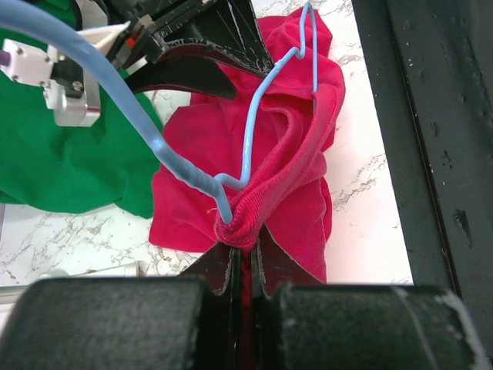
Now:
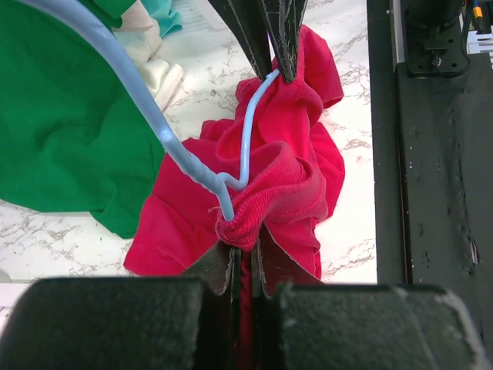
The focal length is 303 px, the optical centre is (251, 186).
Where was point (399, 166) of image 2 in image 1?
[399, 69]
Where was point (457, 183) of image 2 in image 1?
[469, 64]
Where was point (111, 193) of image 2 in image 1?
[126, 180]
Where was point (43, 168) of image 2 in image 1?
[68, 174]
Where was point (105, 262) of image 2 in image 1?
[137, 243]
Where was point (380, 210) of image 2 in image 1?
[386, 122]
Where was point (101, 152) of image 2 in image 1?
[111, 146]
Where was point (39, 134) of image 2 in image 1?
[54, 144]
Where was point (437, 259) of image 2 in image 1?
[459, 156]
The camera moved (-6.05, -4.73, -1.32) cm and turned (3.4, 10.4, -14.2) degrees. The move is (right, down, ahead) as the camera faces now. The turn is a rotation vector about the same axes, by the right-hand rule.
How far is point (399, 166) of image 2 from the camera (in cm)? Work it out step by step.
Same point in image 1: (399, 69)
Lens distortion: small
With the camera's turn undone = (399, 69) rotated by (-3.4, -10.4, 14.2) degrees = (354, 126)
Disparity in x = 354 − 399 = -45 px
Pixels from centre = 354 − 251 = 103 px
Depth = (focal length × move right − pixels from centre × move ahead) / disparity = (303 × (-6.05) − 103 × (-1.32)) / (-45) = (-1833.15 − (-135.96)) / (-45) = -1697.19 / (-45) = 37.7 cm
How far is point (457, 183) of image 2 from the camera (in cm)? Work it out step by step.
Same point in image 1: (469, 64)
Lens distortion: small
With the camera's turn undone = (469, 64) rotated by (-3.4, -10.4, 14.2) degrees = (410, 140)
Disparity in x = 410 − 457 = -47 px
Pixels from centre = 410 − 251 = 159 px
Depth = (focal length × move right − pixels from centre × move ahead) / disparity = (303 × (-6.05) − 159 × (-1.32)) / (-47) = (-1833.15 − (-209.88)) / (-47) = -1623.27 / (-47) = 34.5 cm
